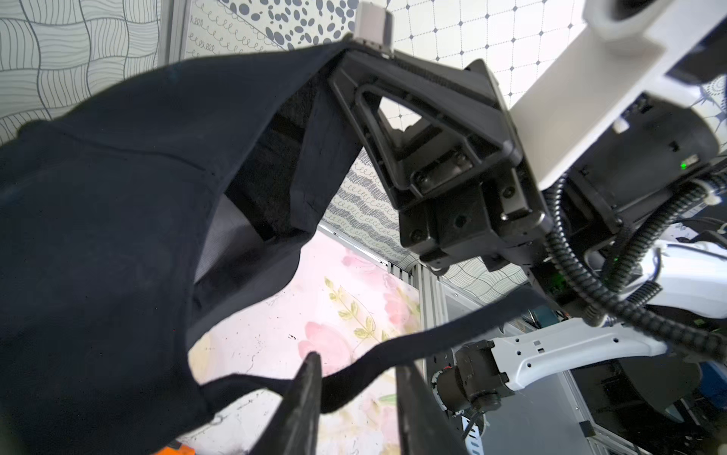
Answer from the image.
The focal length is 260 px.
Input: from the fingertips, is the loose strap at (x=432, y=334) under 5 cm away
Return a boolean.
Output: true
